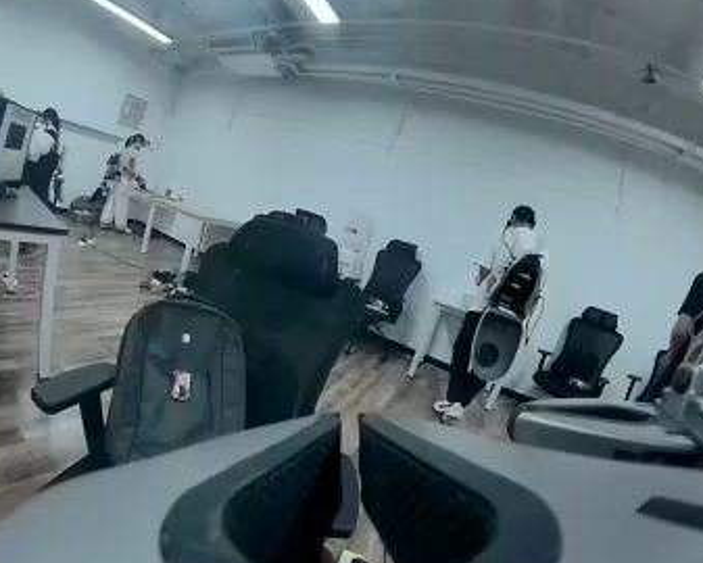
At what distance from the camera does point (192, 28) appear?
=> About 3596 mm.
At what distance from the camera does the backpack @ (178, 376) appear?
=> About 708 mm.
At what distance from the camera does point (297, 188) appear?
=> About 3842 mm.
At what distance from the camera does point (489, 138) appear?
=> About 2969 mm.
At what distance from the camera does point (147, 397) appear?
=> About 629 mm.
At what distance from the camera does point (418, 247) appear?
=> About 3269 mm.
